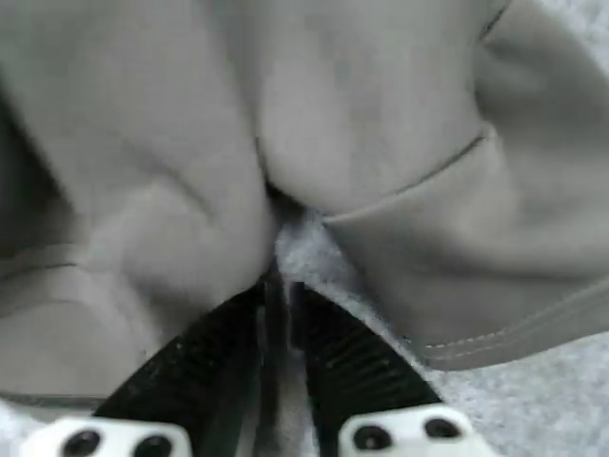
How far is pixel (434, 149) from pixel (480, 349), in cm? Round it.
6 centimeters
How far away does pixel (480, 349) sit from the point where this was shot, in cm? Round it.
12 centimeters
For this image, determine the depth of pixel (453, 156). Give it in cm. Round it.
11 centimeters
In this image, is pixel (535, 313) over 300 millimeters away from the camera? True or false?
false
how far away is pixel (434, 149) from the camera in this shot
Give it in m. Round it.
0.11 meters
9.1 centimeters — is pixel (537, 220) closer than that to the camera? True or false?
false
